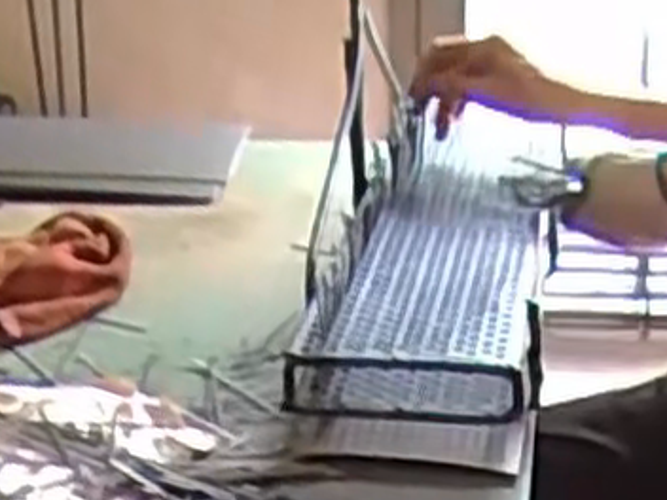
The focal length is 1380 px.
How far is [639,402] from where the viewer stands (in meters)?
1.13

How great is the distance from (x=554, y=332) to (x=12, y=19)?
1.17 meters

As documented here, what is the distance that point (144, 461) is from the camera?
909mm

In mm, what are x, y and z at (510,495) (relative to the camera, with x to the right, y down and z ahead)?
(112, 156, 887)

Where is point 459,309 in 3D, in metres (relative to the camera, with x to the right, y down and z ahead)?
(0.090, 0.043, 1.005)

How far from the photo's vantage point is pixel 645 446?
3.668 feet

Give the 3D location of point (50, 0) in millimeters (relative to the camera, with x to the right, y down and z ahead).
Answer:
(-446, -393, 2155)

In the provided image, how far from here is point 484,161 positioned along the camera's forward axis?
4.617 feet

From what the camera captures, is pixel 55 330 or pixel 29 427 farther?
pixel 55 330

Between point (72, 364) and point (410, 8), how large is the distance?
1.46 metres

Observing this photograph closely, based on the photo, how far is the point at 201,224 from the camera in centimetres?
127.8

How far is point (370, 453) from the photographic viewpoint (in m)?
0.92

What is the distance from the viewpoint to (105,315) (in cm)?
116.5

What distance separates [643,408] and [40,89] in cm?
143.0

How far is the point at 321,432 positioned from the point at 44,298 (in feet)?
1.13

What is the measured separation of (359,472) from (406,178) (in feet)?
1.35

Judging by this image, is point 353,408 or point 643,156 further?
point 643,156

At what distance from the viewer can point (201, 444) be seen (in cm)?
94.2

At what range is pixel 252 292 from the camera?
1.28 meters

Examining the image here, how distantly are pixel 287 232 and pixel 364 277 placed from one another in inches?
11.29
